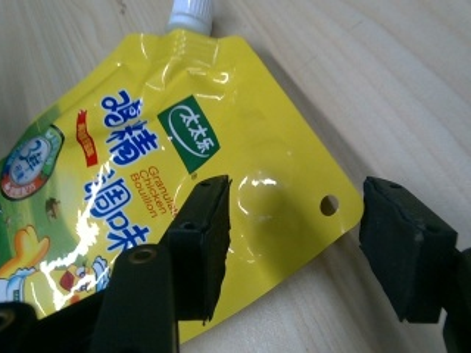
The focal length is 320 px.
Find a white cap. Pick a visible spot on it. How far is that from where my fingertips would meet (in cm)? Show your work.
Where the fingertips would meet: pixel (289, 195), depth ≈ 11.2 cm
White cap: pixel (190, 16), depth ≈ 15.3 cm
Ahead = object depth - fingertip depth = 15.3 - 11.2 = 4.1 cm
Right of the fingertips ≈ -4.4 cm
Down from the fingertips ≈ -8.3 cm
Total distance = sqrt(ahead^2 + right^2 + down^2) = sqrt(4.1^2 + (-4.4)^2 + (-8.3)^2) = 10.2 cm
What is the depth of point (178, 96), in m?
0.150
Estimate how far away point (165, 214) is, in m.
0.138
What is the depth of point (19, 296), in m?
0.141
